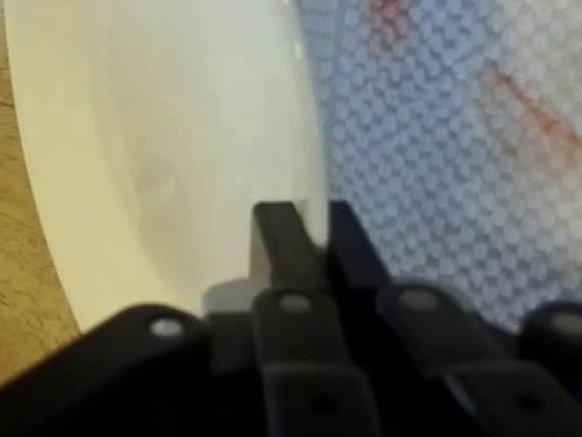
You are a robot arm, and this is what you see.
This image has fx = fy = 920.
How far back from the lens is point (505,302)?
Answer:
0.211 m
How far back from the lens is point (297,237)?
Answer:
0.155 m
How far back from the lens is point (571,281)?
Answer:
0.199 m
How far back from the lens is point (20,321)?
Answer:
0.384 m
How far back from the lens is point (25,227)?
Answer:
0.373 m
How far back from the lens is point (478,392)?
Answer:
0.106 m
